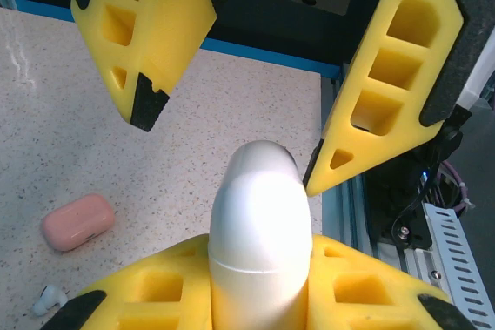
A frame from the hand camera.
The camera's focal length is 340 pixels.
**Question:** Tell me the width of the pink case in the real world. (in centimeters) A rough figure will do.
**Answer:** 4 cm

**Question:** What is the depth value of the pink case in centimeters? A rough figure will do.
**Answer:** 32 cm

